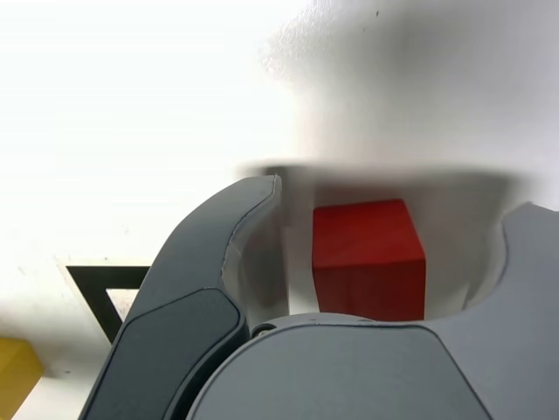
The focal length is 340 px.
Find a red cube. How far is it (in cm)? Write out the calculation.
Location: (368, 251)
Opposite edges: (313, 260), (424, 260)
Apparent size = 424 - 313 = 111 px
Real size ≈ 3.9 cm
Distance from the camera = focal length * real size / apparent size = 340 * 3.9 / 111 = 11.9 cm
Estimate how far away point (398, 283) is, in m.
0.12
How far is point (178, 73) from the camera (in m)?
0.13
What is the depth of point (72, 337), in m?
0.24
